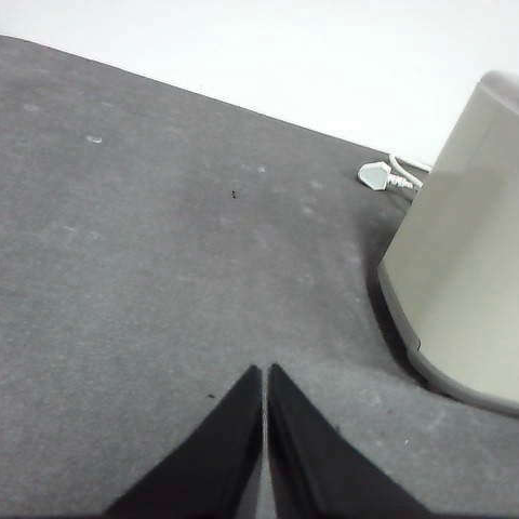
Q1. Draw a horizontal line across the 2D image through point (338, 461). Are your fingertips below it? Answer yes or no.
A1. no

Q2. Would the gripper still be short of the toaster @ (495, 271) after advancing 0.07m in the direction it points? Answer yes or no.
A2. yes

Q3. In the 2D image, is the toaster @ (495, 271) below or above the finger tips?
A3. above

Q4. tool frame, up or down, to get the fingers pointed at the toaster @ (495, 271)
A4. down

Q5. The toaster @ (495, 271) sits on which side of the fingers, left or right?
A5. right

